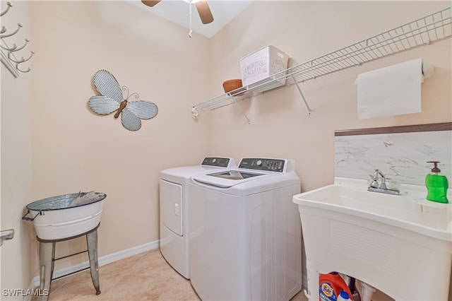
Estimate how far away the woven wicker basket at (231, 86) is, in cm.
191.7
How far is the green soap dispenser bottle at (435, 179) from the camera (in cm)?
91.2
